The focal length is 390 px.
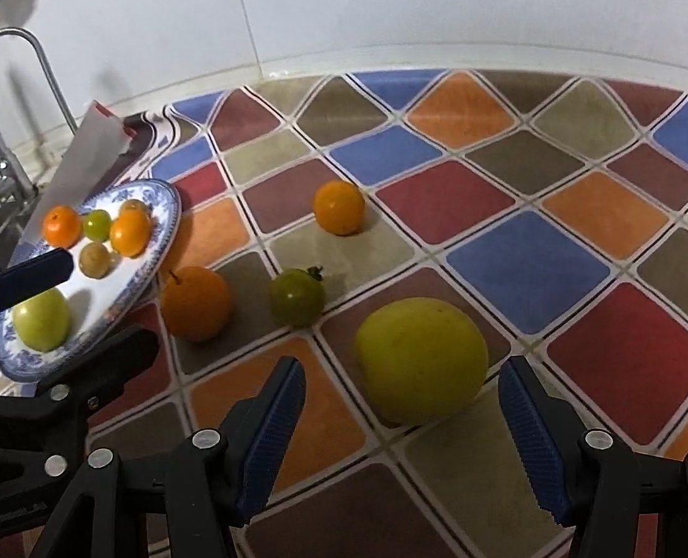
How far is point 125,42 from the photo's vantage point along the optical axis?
354mm

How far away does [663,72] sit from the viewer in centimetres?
22.4

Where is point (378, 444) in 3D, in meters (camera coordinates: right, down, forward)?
(0.013, 0.068, 0.150)

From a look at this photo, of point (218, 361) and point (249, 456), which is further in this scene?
point (218, 361)

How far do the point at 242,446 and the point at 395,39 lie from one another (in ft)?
1.121

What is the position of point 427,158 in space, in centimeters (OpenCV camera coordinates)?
(6.1, -9.0, 27.4)

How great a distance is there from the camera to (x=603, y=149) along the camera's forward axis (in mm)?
244

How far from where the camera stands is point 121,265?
0.877 feet

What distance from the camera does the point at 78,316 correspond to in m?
0.239

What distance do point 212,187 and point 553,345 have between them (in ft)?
0.915

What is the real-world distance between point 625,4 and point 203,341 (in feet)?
1.338

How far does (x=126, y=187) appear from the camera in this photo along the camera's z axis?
0.337m

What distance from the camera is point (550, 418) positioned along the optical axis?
0.078m

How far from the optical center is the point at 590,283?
17.3 centimetres

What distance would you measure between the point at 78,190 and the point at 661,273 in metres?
0.541

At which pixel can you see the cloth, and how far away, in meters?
(529,265), 0.191 meters

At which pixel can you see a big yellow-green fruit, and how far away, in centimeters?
(421, 360), 12.4 centimeters

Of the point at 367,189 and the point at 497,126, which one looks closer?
the point at 367,189
